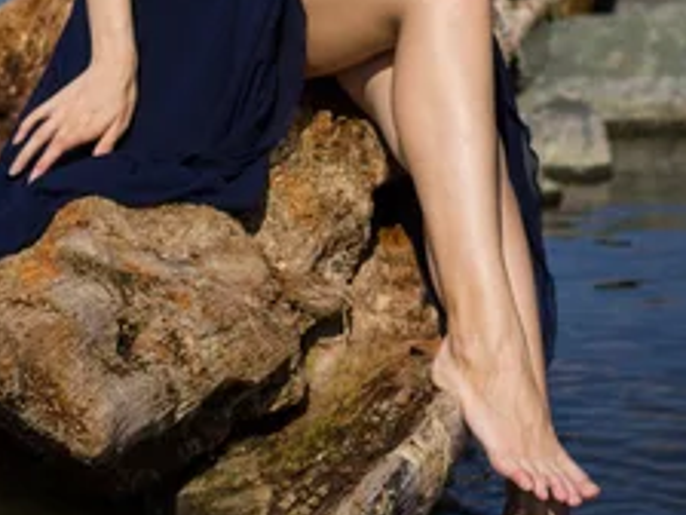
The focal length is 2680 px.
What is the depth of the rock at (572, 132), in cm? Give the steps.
Opposite edges: (567, 96), (567, 183)
Actual span ≈ 23.9 cm
Apparent span = 183 - 96 = 87 px
Distance from the camera = focal length * actual span / apparent span = 2680 * 23.9 / 87 = 736.2 cm
